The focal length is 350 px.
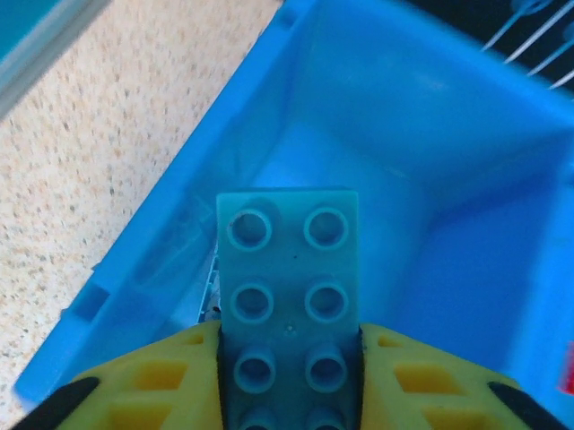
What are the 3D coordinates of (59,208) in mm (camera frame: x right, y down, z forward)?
(-148, -4, 226)

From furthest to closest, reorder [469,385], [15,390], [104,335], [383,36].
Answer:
[383,36]
[104,335]
[15,390]
[469,385]

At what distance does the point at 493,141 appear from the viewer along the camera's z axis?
7.11 inches

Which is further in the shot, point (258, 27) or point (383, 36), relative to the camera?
point (258, 27)

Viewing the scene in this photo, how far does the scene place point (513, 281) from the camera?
5.54 inches

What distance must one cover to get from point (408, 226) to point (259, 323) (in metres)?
0.192

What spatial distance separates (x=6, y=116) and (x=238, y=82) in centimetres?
20.0

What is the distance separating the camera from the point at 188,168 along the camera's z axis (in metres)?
0.127

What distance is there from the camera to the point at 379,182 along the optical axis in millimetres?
251

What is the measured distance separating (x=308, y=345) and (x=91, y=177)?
0.213 meters

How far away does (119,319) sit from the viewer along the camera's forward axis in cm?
13.1

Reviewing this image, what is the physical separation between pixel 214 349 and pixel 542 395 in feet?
0.397

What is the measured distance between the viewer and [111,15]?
26.6cm

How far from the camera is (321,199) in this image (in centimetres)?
7.7

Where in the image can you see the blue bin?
[466,134]

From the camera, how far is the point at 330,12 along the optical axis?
6.43 inches

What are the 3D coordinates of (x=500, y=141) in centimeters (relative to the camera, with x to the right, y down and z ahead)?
(11.0, -3.8, 17.8)

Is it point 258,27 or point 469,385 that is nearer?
point 469,385

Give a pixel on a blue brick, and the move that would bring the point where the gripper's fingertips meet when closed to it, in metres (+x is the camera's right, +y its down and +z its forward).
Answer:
[287, 260], offset (-0.001, -0.024, -0.016)
